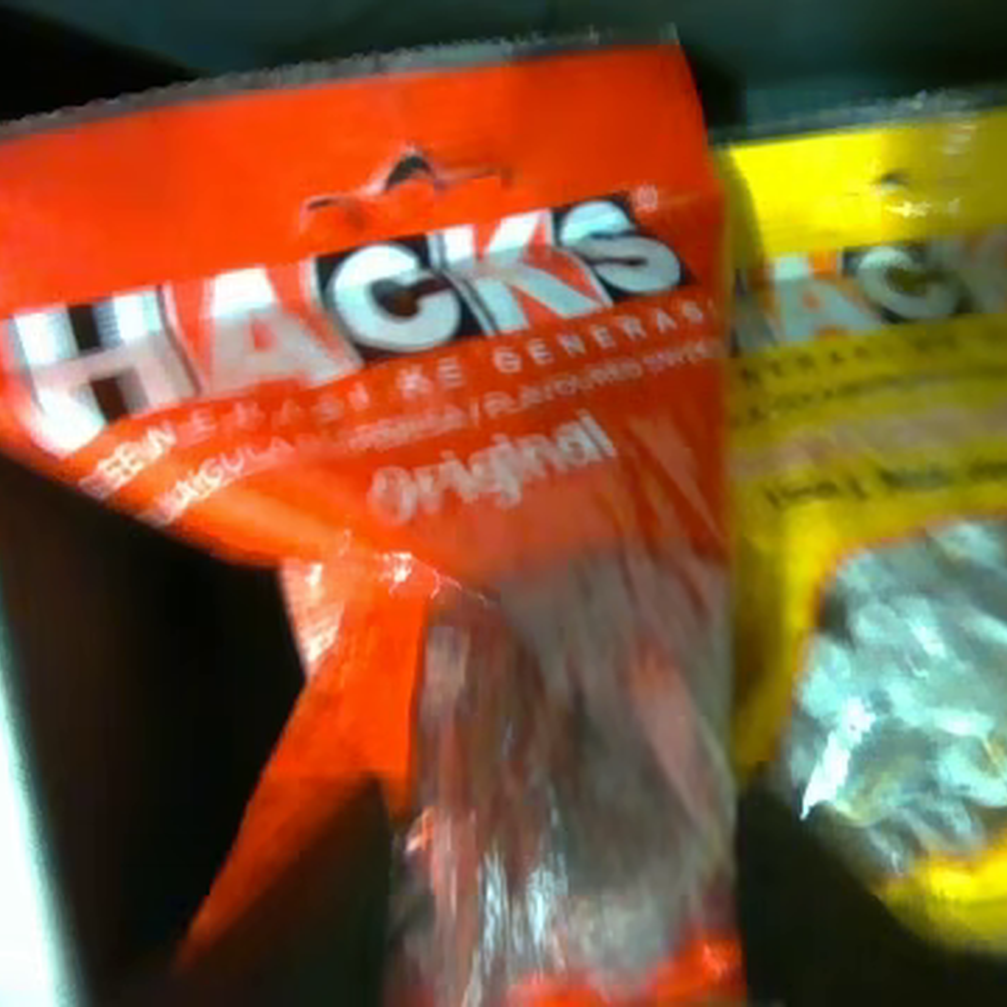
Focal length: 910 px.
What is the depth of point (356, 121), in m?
0.11
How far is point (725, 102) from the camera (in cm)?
17.2
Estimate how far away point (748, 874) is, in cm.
7.9
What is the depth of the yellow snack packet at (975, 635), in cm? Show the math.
Real size ≈ 15.7 cm
Edges: (925, 102), (1005, 951)
Size in the image = √((1005 - 925)² + (951 - 102)²) = 853 px
Depth = focal length × real size / size in the image = 910 × 15.7 / 853 = 16.7 cm
